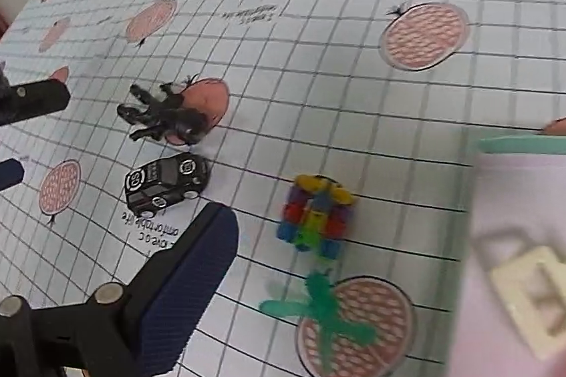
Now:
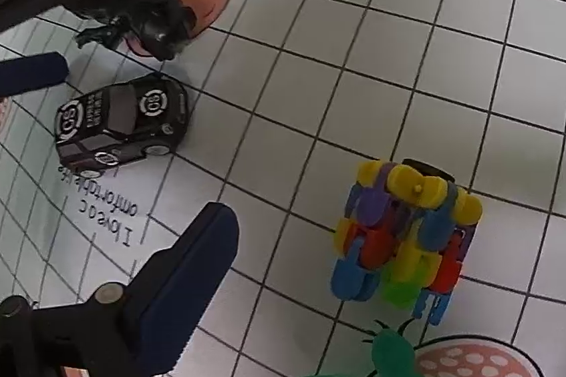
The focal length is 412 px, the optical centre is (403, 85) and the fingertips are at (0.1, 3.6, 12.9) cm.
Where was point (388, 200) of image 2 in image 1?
[298, 190]
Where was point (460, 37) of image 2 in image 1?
[354, 114]
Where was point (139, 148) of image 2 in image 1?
[180, 193]
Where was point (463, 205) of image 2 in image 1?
[337, 192]
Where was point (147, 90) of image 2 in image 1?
[183, 160]
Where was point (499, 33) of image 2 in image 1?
[376, 109]
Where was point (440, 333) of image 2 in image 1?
[346, 275]
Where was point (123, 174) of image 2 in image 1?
[169, 212]
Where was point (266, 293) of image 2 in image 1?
[253, 265]
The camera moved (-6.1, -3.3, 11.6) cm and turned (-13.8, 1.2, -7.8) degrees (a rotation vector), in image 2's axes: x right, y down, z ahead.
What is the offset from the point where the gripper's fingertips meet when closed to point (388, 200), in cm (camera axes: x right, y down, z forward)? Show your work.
Same point in image 1: (298, 190)
Lens distortion: small
With the camera's turn undone = (298, 190) rotated by (13.8, -1.2, 7.8) degrees = (285, 74)
Parallax in y = 74 - 200 = -126 px
Pixels from centre = 74 - 85 = -11 px
Depth = (focal length * move down - pixels from centre * move ahead) / parallax = (412 * (-3.3) - (-11) * 11.6) / (-126) = (-1359.6 - (-127.6)) / (-126) = -1232 / (-126) = 9.8 cm
Right of the camera = (x - centre x) * depth / focal length = (388 - 403) * 9.8 / 412 = -0.4 cm
Down from the camera = (y - centre y) * depth / focal length = (200 - 85) * 9.8 / 412 = 2.7 cm
From the fingertips = (right, down, depth) - fingertips = (-0.4, 2.7, 9.8) - (0.1, 3.6, 12.9) = (-0.5, -0.9, -3.1) cm
Is that point where the fingertips would close? maybe
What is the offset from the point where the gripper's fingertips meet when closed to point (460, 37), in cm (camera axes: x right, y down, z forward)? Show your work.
Same point in image 1: (354, 114)
Lens distortion: small
With the camera's turn undone = (354, 114) rotated by (13.8, -1.2, 7.8) degrees = (348, 7)
Parallax in x = 348 - 460 = -112 px
Pixels from centre = 348 - 403 = -55 px
Depth = (focal length * move right - pixels from centre * move ahead) / parallax = (412 * (-6.1) - (-55) * 11.6) / (-112) = (-2513.2 - (-638)) / (-112) = -1875.2 / (-112) = 16.7 cm
Right of the camera = (x - centre x) * depth / focal length = (460 - 403) * 16.7 / 412 = 2.3 cm
Down from the camera = (y - centre y) * depth / focal length = (37 - 85) * 16.7 / 412 = -1.9 cm
From the fingertips = (right, down, depth) - fingertips = (2.3, -1.9, 16.7) - (0.1, 3.6, 12.9) = (2.2, -5.5, 3.8) cm
Is that point where the fingertips would close? no
